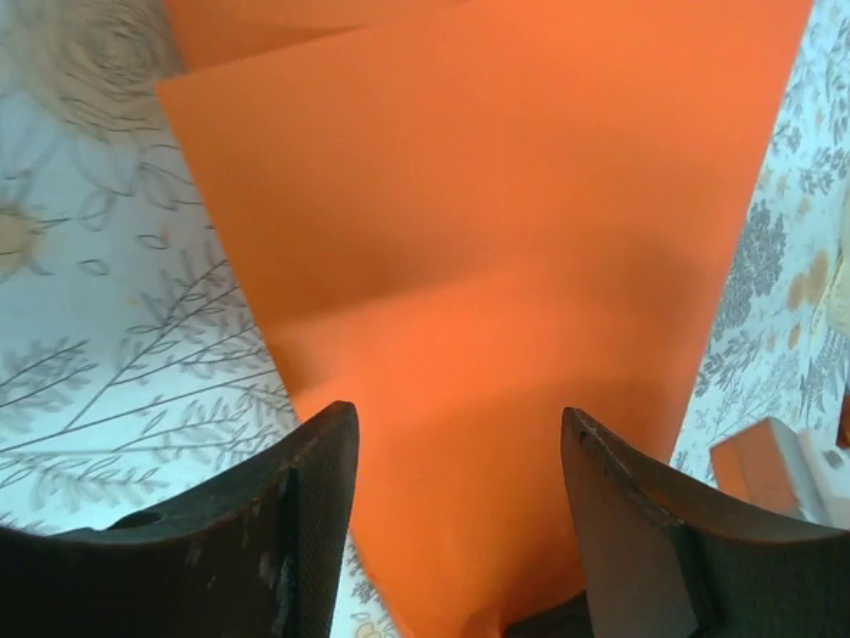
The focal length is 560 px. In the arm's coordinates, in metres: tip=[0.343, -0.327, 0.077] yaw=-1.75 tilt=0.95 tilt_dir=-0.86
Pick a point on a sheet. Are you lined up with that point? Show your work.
Sheet: pixel (112, 390)
Where the gripper would land if lowered vertically: (348, 376)
Error right in the image ~ -0.069 m
Error up in the image ~ 0.006 m (as if seen from straight overhead; perspective puts the point's pixel below the landing spot)
Image right, in the arm's axes = (cos(yaw), sin(yaw)) = (cos(-1.75), sin(-1.75)) = (-0.178, -0.984)
Image up, in the arm's axes = (-sin(yaw), cos(yaw)) = (0.984, -0.178)
Move = error right * image right + error up * image up = -0.069 * (-0.178, -0.984) + 0.006 * (0.984, -0.178) = (0.018, 0.067) m
New position = tip + move = (0.343, -0.327) + (0.018, 0.067) = (0.361, -0.260) m
Length of the move = sqrt(0.018**2 + 0.067**2) = 0.069 m
Lined up (within 0.02 m)? 0.069 >= 0.02, so no
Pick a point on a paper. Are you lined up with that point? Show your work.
Paper: pixel (396, 171)
Where the gripper would land if lowered vertically: (348, 376)
Error right in the image ~ 0.014 m
Error up in the image ~ 0.069 m
Image right, in the arm's axes = (cos(yaw), sin(yaw)) = (cos(-1.75), sin(-1.75)) = (-0.178, -0.984)
Image up, in the arm's axes = (-sin(yaw), cos(yaw)) = (0.984, -0.178)
Move = error right * image right + error up * image up = 0.014 * (-0.178, -0.984) + 0.069 * (0.984, -0.178) = (0.065, -0.026) m
New position = tip + move = (0.343, -0.327) + (0.065, -0.026) = (0.408, -0.353) m
Length of the move = sqrt(0.065**2 + (-0.026)**2) = 0.070 m
Lined up (within 0.02 m)? 0.070 >= 0.02, so no
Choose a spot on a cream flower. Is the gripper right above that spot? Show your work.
Cream flower: pixel (91, 58)
Where the gripper would land if lowered vertically: (348, 376)
Error right in the image ~ -0.067 m
Error up in the image ~ 0.090 m
Image right, in the arm's axes = (cos(yaw), sin(yaw)) = (cos(-1.75), sin(-1.75)) = (-0.178, -0.984)
Image up, in the arm's axes = (-sin(yaw), cos(yaw)) = (0.984, -0.178)
Move = error right * image right + error up * image up = -0.067 * (-0.178, -0.984) + 0.090 * (0.984, -0.178) = (0.100, 0.050) m
New position = tip + move = (0.343, -0.327) + (0.100, 0.050) = (0.443, -0.277) m
Length of the move = sqrt(0.100**2 + 0.050**2) = 0.112 m
Lined up (within 0.02 m)? 0.112 >= 0.02, so no
